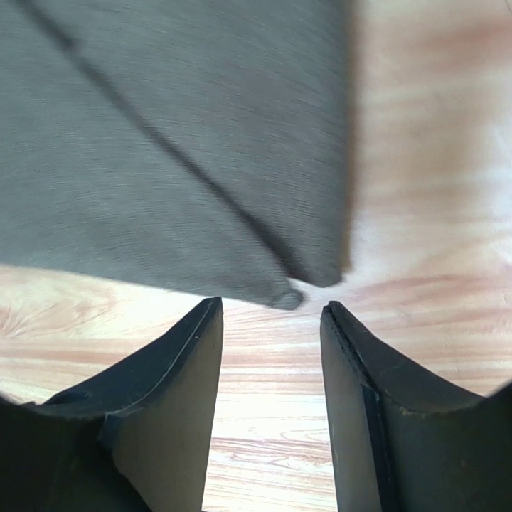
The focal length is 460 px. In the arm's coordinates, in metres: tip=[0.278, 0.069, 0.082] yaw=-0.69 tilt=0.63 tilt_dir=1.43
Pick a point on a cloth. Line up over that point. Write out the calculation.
Cloth: pixel (142, 114)
Spot straight below the gripper: (317, 250)
Gap right in the image ≈ -0.085 m
Gap up in the image ≈ 0.056 m
Image right, in the arm's axes = (cos(yaw), sin(yaw)) = (cos(-0.69), sin(-0.69)) = (0.771, -0.637)
Image up, in the arm's axes = (-sin(yaw), cos(yaw)) = (0.637, 0.771)
Move = gap right × image right + gap up × image up = -0.085 × (0.771, -0.637) + 0.056 × (0.637, 0.771) = (-0.030, 0.097) m
New position = tip + move = (0.278, 0.069) + (-0.030, 0.097) = (0.248, 0.166) m
Length of the move = √((-0.030)² + 0.097²) = 0.102 m
Lined up before moving (within 0.02 m)? 0.102 ≥ 0.02, so no
